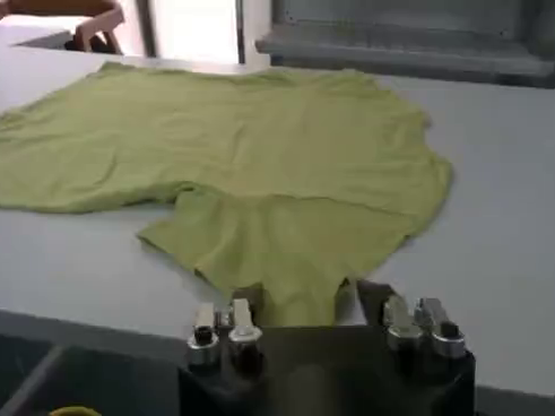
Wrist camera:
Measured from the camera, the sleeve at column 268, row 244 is 267 millimeters away.
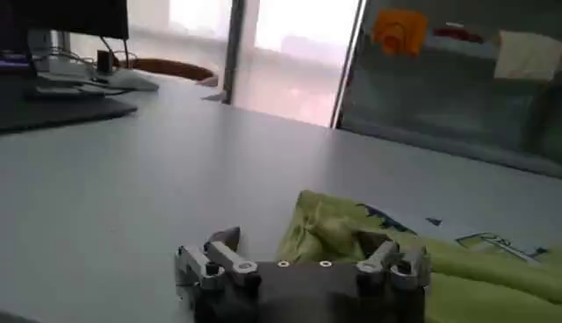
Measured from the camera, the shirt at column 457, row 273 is 224 millimeters away.
